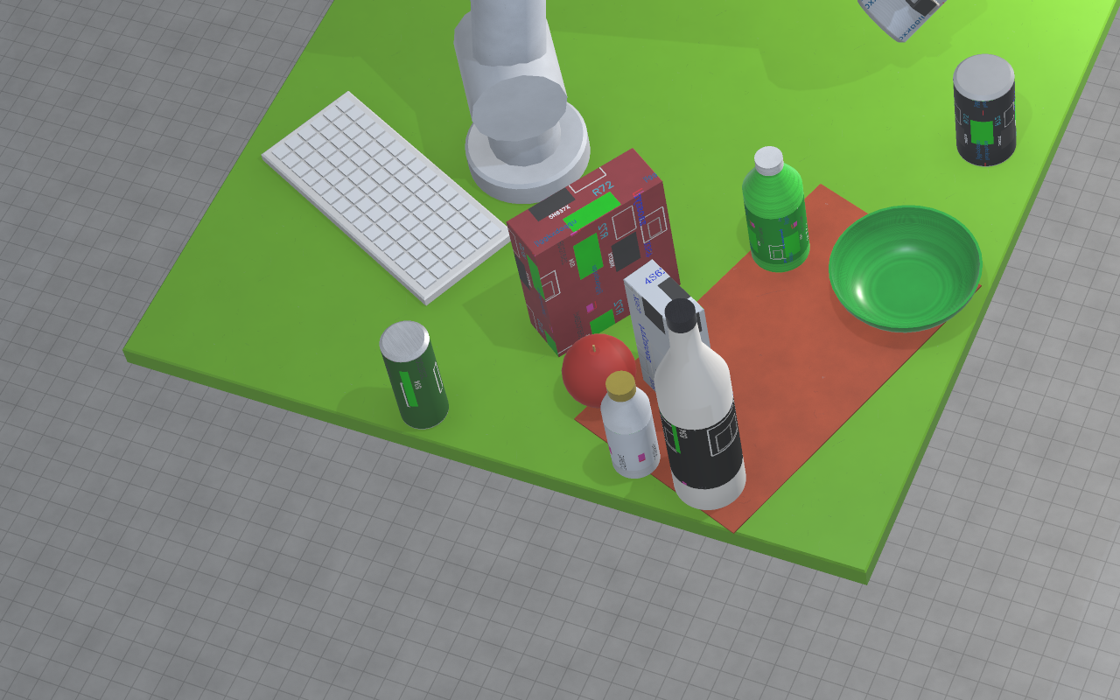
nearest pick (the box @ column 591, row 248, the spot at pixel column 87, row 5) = box @ column 591, row 248
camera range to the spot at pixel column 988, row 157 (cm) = 346
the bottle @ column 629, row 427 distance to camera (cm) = 322
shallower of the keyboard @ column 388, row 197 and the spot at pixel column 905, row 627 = keyboard @ column 388, row 197
